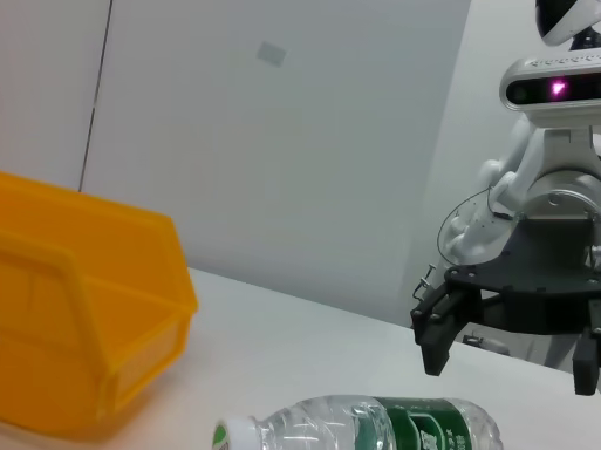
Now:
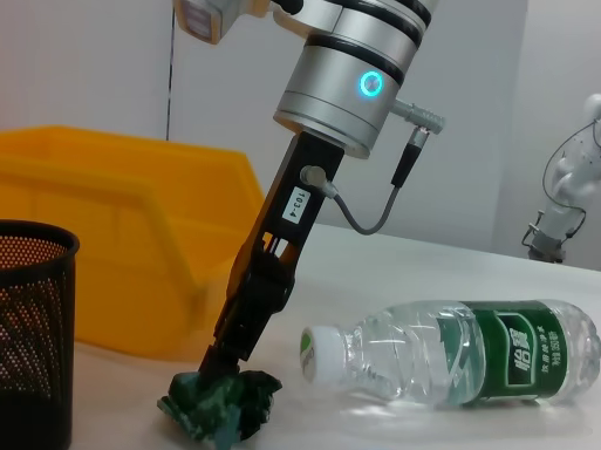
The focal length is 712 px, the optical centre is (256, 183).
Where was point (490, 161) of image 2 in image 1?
[401, 233]
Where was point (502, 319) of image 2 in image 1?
[413, 420]
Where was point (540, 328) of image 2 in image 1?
[449, 431]
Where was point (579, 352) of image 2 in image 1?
out of view
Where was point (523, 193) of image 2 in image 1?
[417, 246]
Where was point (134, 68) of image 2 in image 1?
[56, 103]
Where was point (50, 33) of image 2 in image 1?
out of view
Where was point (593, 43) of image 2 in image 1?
[493, 112]
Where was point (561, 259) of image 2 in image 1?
hidden
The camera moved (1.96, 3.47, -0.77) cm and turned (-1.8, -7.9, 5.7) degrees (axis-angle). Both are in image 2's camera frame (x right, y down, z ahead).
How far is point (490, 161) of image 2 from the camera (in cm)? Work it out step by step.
Match in image 1: (401, 233)
Lens distortion: small
Without the rotation = (401, 233) rotated by (1.8, 7.9, -5.7) degrees = (510, 192)
Disparity in y = 192 - 161 = 31 px
Pixels from centre = 192 - 183 = 9 px
Depth = (focal length * move down - pixels from centre * move ahead) / disparity = (712 * 3.47 - 9 * (-0.77)) / 31 = (2470.64 - (-6.93)) / 31 = 2477.57 / 31 = 79.9 cm
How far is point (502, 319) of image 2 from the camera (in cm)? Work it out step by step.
Match in image 1: (413, 420)
Lens distortion: small
Without the rotation = (413, 420) rotated by (1.8, 7.9, -5.7) degrees = (541, 383)
Disparity in y = 383 - 319 = 64 px
Pixels from centre = 383 - 183 = 200 px
Depth = (focal length * move down - pixels from centre * move ahead) / disparity = (712 * 3.47 - 200 * (-0.77)) / 64 = (2470.64 - (-154)) / 64 = 2624.64 / 64 = 41.0 cm
